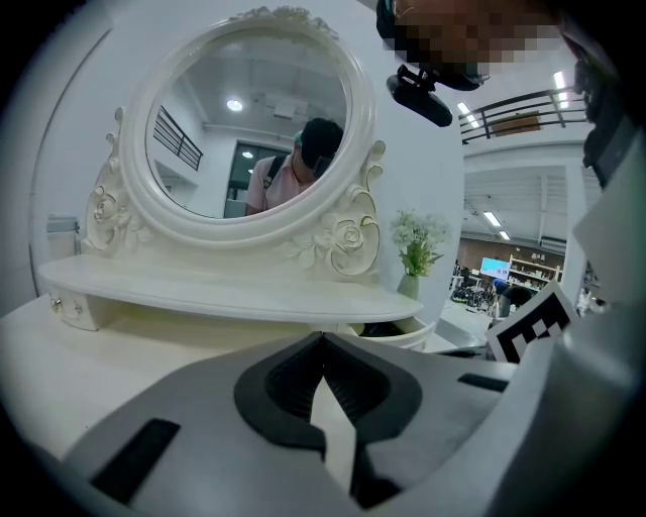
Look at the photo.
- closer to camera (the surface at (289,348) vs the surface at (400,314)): surface at (289,348)
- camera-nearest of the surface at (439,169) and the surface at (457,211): surface at (439,169)
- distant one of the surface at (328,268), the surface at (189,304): surface at (328,268)
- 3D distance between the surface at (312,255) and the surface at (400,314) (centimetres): 18.2
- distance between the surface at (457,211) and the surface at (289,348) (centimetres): 83.6
